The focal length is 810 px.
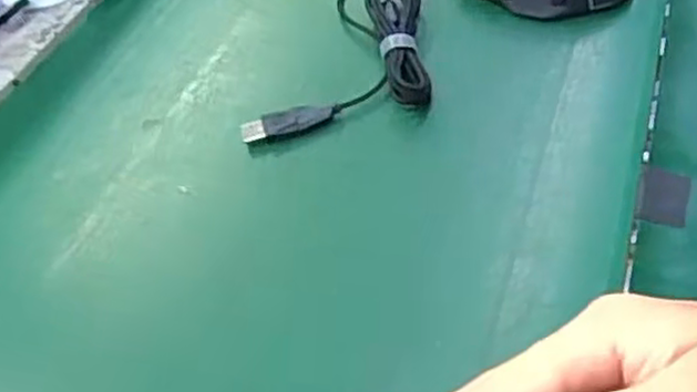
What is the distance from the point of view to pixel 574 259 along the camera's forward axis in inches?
15.13

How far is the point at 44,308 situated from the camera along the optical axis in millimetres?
419

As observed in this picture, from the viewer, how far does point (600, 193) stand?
40.5 centimetres

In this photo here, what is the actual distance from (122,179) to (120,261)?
5.9cm

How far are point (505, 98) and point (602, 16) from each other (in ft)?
0.322

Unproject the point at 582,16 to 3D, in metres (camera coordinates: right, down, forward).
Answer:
(0.148, -0.114, 0.491)

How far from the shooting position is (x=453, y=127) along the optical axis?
449mm

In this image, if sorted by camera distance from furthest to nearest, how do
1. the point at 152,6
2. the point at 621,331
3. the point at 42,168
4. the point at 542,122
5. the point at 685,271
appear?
the point at 152,6 → the point at 42,168 → the point at 542,122 → the point at 685,271 → the point at 621,331

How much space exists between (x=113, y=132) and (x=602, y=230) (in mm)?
289

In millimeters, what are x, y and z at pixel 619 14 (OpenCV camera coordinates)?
(174, -115, 493)

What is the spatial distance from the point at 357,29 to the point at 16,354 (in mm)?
265

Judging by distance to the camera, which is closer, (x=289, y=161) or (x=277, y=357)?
(x=277, y=357)

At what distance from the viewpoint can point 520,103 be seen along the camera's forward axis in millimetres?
453

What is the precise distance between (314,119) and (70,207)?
0.139m

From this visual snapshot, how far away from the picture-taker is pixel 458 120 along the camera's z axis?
45.1 cm

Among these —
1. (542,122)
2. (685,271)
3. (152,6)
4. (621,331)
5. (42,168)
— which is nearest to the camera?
(621,331)

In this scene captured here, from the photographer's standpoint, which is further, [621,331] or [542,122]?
[542,122]

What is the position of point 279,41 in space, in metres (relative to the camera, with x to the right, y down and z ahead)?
(-0.046, -0.106, 0.554)

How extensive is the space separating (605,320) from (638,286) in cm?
13.5

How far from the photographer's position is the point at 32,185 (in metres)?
0.479

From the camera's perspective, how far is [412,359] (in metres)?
0.375

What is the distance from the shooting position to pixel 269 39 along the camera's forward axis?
1.818ft

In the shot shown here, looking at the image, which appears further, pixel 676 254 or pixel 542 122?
pixel 542 122
